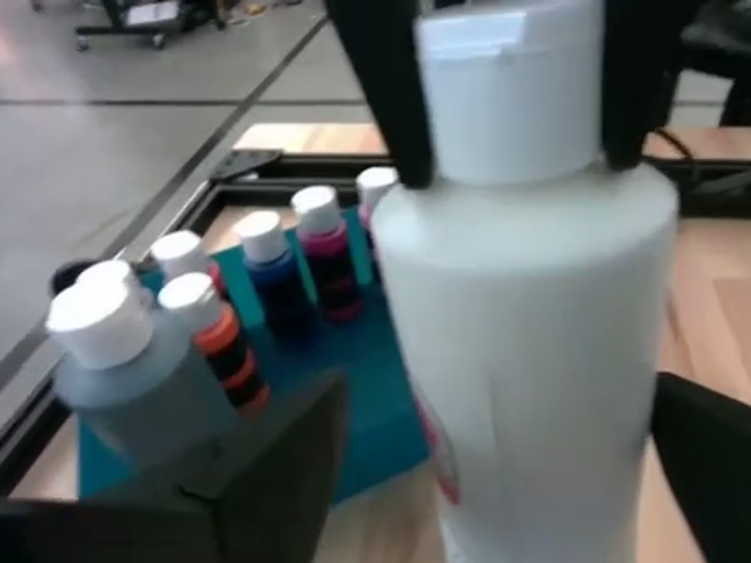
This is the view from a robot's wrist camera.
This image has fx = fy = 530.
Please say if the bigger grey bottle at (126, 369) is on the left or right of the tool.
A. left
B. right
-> A
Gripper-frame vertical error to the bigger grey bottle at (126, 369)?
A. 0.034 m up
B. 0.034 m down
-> B
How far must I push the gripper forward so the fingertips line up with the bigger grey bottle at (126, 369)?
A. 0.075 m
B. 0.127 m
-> A
